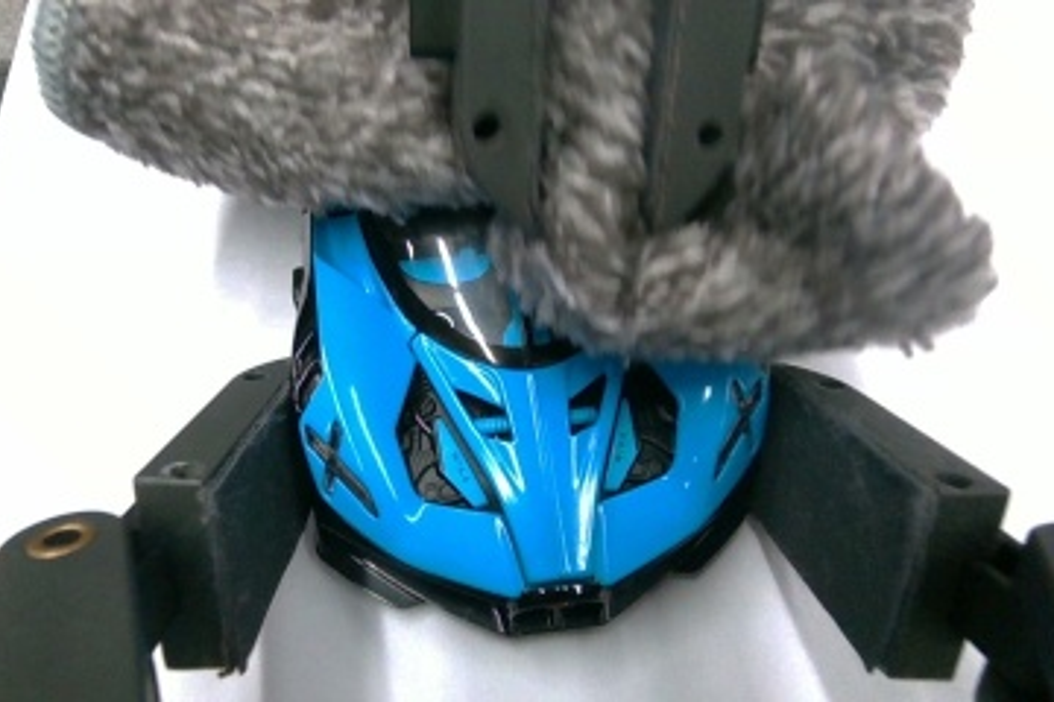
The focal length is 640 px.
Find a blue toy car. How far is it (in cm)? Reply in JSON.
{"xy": [531, 463], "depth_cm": 7.6}
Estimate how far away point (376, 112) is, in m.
0.081
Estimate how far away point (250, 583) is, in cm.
6.9
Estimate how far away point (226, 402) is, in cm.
7.7
